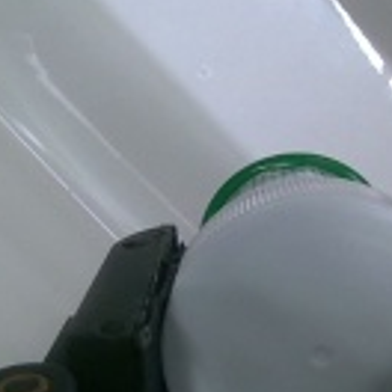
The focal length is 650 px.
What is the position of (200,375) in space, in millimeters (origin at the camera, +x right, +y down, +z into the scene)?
(1, 24, 84)

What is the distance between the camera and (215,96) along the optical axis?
0.852ft

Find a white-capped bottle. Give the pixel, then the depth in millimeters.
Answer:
[319,340], 81 millimeters

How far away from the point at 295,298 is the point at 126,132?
0.196 metres

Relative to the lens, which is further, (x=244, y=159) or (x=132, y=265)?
(x=244, y=159)

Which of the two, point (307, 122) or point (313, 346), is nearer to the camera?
point (313, 346)

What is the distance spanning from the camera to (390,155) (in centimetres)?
24.9

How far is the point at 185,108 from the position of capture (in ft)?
0.862

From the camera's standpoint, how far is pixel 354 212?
80mm

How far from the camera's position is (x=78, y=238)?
268 mm

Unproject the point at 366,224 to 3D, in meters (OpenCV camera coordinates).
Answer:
(0.022, 0.004, 0.080)

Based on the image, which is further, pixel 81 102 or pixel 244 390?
pixel 81 102

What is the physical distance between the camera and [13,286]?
8.44 inches

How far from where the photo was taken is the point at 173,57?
0.261m

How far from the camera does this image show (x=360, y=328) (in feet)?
0.262

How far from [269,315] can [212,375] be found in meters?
0.011
